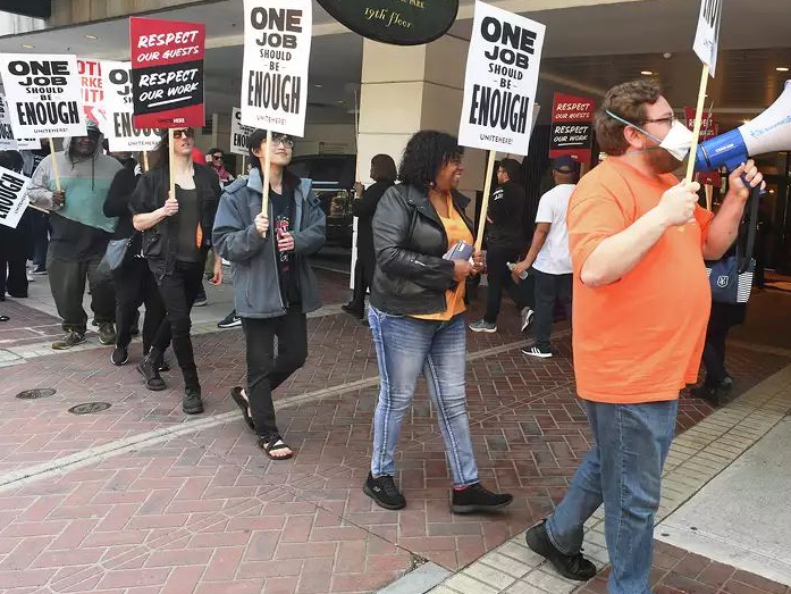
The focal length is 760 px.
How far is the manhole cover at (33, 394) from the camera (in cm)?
569.7
